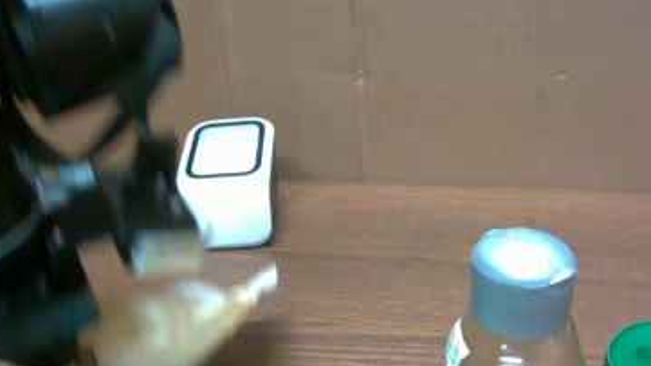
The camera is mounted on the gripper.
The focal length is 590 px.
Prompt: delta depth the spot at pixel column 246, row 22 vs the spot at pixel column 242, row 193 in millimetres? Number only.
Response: 106

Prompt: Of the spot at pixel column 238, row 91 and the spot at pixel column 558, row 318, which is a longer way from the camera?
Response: spot at pixel column 238, row 91

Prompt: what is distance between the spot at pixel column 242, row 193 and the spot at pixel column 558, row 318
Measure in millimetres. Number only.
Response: 369

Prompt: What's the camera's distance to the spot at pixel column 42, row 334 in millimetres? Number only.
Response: 235

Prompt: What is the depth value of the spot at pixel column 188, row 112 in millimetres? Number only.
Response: 689

